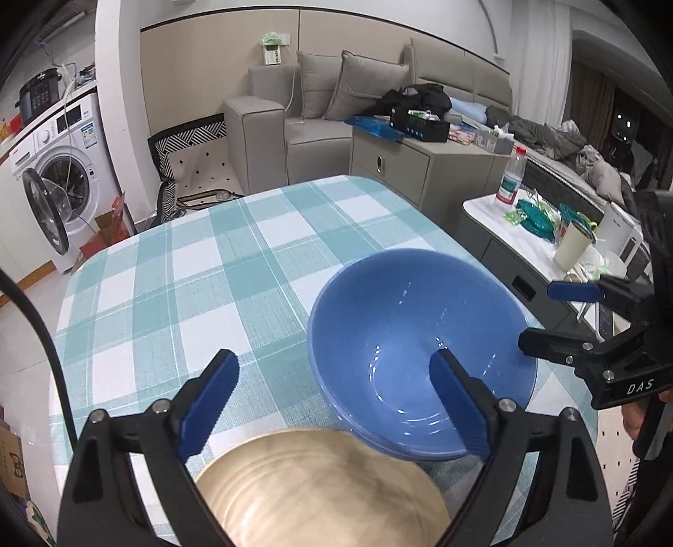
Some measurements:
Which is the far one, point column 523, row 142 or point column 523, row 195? In this photo, of point column 523, row 142 and point column 523, row 195, the more distant one is point column 523, row 142.
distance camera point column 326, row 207 Point column 326, row 207 is at a depth of 45.2 centimeters.
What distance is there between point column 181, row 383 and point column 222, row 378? The Euclidean distance from point column 181, row 383 to point column 222, row 378 measures 18.4 centimeters.
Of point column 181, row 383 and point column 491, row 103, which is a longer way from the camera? Of point column 181, row 383 and point column 491, row 103, the one sitting further away is point column 491, row 103.
